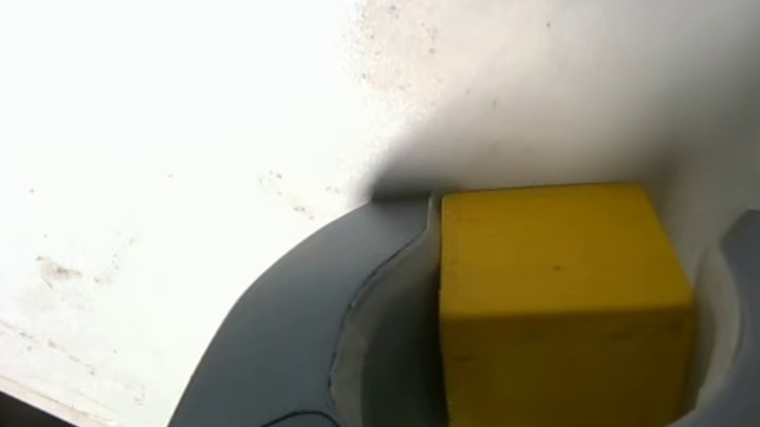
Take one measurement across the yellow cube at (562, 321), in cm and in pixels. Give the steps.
Real span ≈ 3.9 cm
Endpoints: (439, 328), (694, 315)
Span in pixels = √((694 − 439)² + (328 − 315)²) = 255 px
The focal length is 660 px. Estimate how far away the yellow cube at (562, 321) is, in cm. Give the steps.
Depth = focal length × real span ÷ span in pixels = 660 × 3.9 ÷ 255 = 10.1 cm
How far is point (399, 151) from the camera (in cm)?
12.8
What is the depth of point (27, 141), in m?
0.128
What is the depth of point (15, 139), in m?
0.128
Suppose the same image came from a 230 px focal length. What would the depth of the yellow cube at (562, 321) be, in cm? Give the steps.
Depth = focal length × real span ÷ span in pixels = 230 × 3.9 ÷ 255 = 3.5 cm
